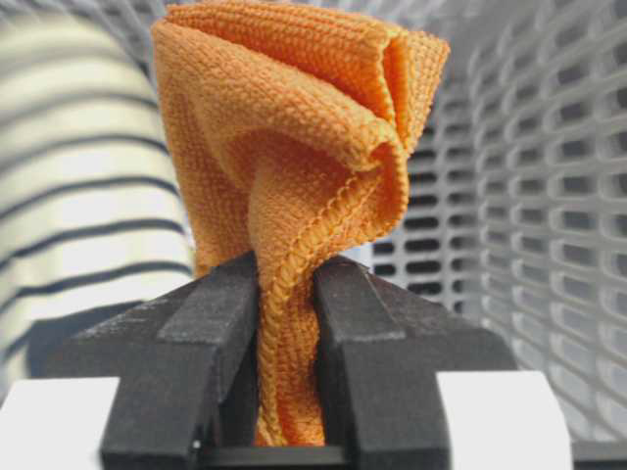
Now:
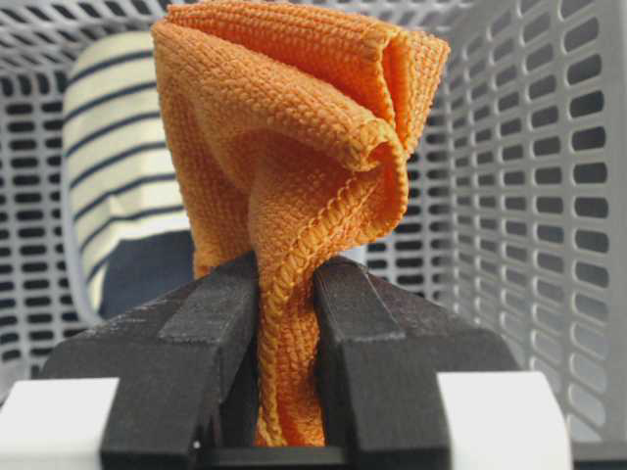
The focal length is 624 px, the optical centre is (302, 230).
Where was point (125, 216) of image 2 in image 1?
[32, 252]
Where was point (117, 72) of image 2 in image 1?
[16, 46]
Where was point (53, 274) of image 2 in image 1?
out of view
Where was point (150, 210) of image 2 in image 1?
[66, 242]
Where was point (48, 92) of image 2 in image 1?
out of view
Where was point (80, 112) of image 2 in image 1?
out of view
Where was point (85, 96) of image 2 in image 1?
out of view
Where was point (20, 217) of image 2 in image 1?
out of view
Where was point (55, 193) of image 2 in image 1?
out of view
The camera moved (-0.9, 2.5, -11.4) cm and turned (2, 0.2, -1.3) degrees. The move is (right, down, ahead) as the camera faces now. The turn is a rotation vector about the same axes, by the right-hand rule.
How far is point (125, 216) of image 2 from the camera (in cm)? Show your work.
Same point in image 1: (32, 252)
Lens distortion: small
Corrected for the turn = (32, 252) rotated by (-2, -0.2, 1.3) degrees = (28, 268)
Disparity in x = 28 − 125 = -97 px
Pixels from centre = 28 − 302 = -274 px
Depth = (focal length × move right − pixels from centre × move ahead) ÷ disparity = (624 × (-0.9) − (-274) × (-11.4)) ÷ (-97) = (-561.6 − 3123.6) ÷ (-97) = -3685.2 ÷ (-97) = 38.0 cm
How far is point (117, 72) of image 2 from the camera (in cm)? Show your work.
Same point in image 1: (16, 46)
Lens distortion: small
Corrected for the turn = (16, 46) rotated by (-2, -0.2, 1.3) degrees = (20, 63)
Disparity in x = 20 − 117 = -97 px
Pixels from centre = 20 − 302 = -282 px
Depth = (focal length × move right − pixels from centre × move ahead) ÷ disparity = (624 × (-0.9) − (-282) × (-11.4)) ÷ (-97) = (-561.6 − 3214.8) ÷ (-97) = -3776.4 ÷ (-97) = 38.9 cm
